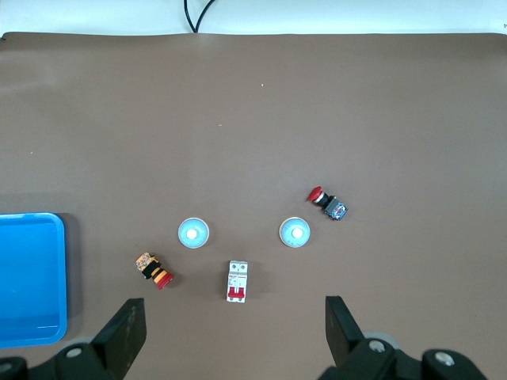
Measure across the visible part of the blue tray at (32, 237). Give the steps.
Physical size ≈ 25.9 cm
Edges: (33, 213), (33, 344)
Size in pixels = 344 − 213 = 131 px
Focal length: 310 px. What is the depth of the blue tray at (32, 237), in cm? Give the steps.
Depth = focal length × physical size / size in pixels = 310 × 25.9 / 131 = 61.3 cm
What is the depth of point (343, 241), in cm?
65.9
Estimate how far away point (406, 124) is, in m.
0.673
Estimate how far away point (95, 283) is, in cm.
63.8
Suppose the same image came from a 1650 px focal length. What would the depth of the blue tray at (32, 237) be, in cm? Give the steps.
Depth = focal length × physical size / size in pixels = 1650 × 25.9 / 131 = 326.2 cm
